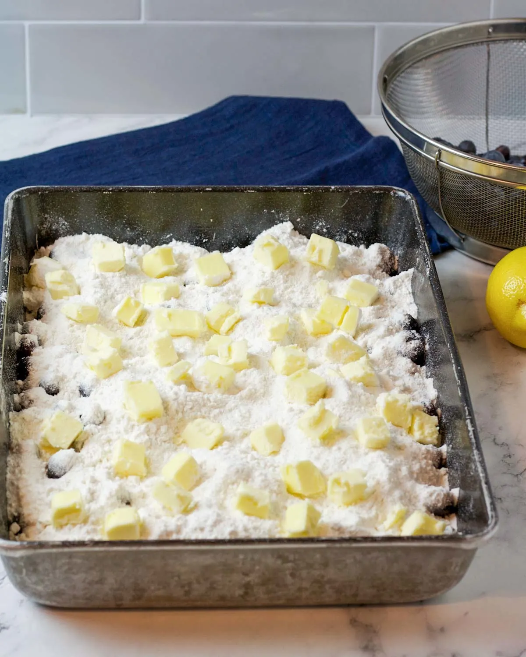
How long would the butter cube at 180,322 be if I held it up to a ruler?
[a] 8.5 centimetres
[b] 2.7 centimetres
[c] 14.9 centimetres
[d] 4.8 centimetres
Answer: b
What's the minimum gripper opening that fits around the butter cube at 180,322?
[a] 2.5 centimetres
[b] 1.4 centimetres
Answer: b
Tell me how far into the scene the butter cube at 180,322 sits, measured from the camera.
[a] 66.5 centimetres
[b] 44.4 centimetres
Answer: a
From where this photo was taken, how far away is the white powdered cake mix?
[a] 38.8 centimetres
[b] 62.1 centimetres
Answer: b
